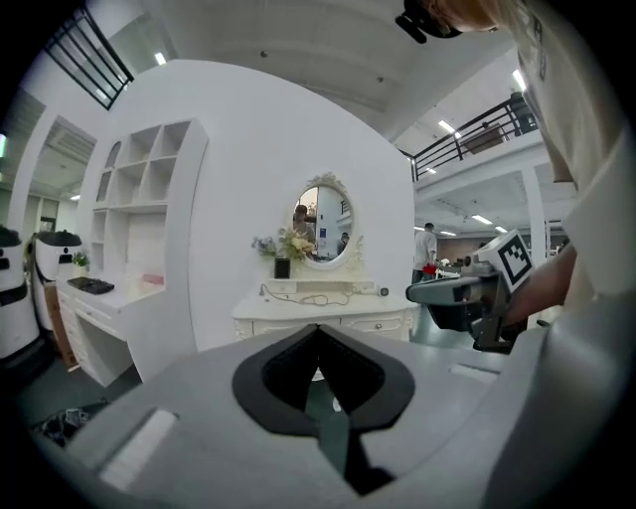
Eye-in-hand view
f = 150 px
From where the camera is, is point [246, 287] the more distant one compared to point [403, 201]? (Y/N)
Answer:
N.
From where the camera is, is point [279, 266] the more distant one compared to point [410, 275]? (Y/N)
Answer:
N.
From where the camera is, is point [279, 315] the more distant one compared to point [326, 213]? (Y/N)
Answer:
N.
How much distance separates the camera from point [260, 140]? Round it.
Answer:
Point [260, 140] sits about 99 cm away.
